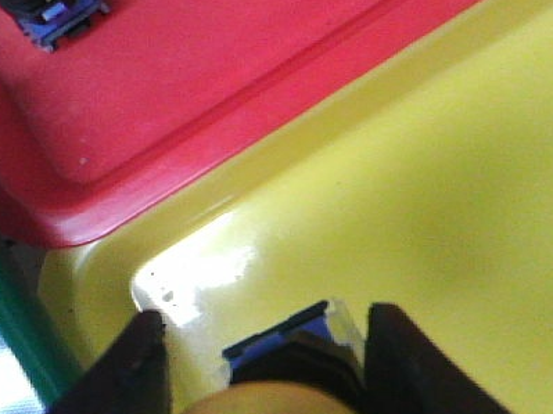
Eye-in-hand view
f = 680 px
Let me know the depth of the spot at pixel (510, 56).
Approximately 0.261 meters.
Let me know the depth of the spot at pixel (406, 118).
Approximately 0.262 meters.
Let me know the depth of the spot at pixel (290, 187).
Approximately 0.261 meters.
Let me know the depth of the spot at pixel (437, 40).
Approximately 0.238 meters.
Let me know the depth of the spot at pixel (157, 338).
Approximately 0.102 meters.
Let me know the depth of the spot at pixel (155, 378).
Approximately 0.097 meters.
